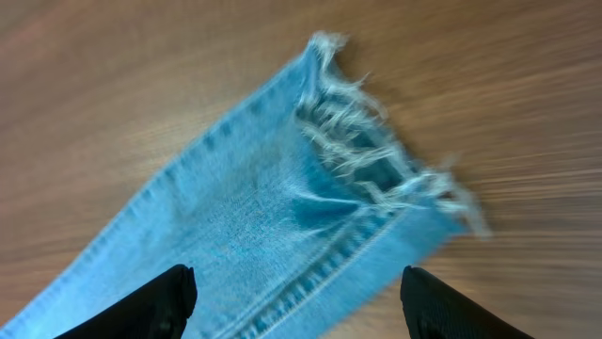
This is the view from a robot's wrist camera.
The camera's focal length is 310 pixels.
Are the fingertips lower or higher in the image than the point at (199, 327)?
Higher.
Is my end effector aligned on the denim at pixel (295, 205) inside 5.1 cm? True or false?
True.
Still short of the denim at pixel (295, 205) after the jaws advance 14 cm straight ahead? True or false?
False.
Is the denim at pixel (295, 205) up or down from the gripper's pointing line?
Down.
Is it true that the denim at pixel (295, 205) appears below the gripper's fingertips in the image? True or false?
False.
